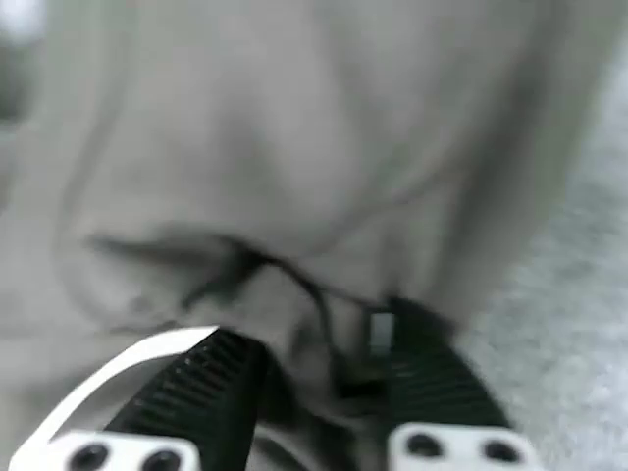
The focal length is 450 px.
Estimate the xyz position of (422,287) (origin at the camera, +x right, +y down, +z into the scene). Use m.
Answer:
(0.038, 0.018, 0.145)

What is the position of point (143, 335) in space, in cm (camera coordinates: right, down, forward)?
(-5.5, 3.5, 15.4)

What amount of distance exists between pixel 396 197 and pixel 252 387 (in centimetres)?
6.9

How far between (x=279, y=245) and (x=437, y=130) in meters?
0.058

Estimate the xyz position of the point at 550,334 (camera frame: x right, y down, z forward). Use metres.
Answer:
(0.071, 0.029, 0.129)

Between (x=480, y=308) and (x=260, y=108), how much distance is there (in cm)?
9.6

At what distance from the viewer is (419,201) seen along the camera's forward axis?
0.136 m

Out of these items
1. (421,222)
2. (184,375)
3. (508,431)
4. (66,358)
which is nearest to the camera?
(508,431)

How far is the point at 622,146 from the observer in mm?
108

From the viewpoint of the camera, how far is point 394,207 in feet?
0.447

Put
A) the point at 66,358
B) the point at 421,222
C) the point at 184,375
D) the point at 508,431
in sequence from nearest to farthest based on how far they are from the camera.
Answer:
the point at 508,431, the point at 184,375, the point at 421,222, the point at 66,358

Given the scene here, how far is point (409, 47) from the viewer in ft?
0.391

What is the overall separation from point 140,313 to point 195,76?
0.078 metres

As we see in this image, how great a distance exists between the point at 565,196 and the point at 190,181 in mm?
110

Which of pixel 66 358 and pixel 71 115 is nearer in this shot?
pixel 71 115

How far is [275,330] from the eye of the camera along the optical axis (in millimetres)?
140

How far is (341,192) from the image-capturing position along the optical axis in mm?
133

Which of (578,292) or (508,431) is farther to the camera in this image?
(578,292)

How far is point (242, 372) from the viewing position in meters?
0.122

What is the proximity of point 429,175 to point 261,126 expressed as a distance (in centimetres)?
5.1

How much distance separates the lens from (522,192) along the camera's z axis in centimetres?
13.2

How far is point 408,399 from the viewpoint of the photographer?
0.106 metres

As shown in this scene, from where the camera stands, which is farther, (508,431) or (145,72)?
(145,72)
